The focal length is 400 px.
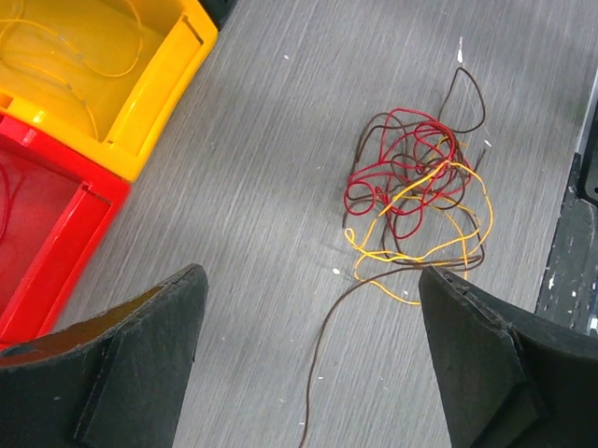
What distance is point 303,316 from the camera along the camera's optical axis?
30.5 cm

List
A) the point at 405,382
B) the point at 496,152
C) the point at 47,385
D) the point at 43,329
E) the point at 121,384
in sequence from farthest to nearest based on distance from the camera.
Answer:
the point at 496,152 > the point at 405,382 > the point at 43,329 > the point at 121,384 > the point at 47,385

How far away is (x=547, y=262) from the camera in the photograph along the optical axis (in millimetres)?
361

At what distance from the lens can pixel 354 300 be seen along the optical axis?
1.035ft

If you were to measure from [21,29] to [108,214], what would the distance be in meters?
0.14

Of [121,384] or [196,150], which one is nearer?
[121,384]

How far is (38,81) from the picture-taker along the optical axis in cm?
27.8

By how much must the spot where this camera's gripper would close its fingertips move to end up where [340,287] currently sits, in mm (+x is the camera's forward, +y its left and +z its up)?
(165, -25, -31)

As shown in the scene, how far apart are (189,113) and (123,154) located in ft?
0.24

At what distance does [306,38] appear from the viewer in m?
0.33

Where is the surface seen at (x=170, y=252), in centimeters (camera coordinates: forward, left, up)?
(28.9, 8.9, -2.0)

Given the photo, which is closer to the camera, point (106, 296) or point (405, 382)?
point (106, 296)

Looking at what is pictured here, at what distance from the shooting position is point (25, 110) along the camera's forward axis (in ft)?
0.67

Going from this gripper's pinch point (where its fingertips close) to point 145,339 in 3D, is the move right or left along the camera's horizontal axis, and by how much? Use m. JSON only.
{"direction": "left", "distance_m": 0.043}

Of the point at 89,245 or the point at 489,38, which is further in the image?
the point at 489,38

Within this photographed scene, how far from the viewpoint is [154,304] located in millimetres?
105

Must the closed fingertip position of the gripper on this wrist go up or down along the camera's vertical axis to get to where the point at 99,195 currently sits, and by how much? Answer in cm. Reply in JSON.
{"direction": "up", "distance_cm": 3.5}

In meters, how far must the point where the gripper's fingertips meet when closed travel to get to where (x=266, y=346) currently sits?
0.17

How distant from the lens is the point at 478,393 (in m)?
0.10

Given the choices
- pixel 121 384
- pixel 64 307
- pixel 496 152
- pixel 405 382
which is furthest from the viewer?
pixel 496 152

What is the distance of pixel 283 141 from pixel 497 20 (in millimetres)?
251

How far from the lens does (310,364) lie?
0.30m

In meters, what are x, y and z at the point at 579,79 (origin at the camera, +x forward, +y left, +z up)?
(0.393, -0.289, 0.149)

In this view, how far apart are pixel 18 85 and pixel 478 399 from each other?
0.32m

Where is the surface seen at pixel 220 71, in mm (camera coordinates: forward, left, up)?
(310, 58, 116)

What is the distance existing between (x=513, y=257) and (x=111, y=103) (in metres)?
0.35

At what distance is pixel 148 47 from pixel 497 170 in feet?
1.01
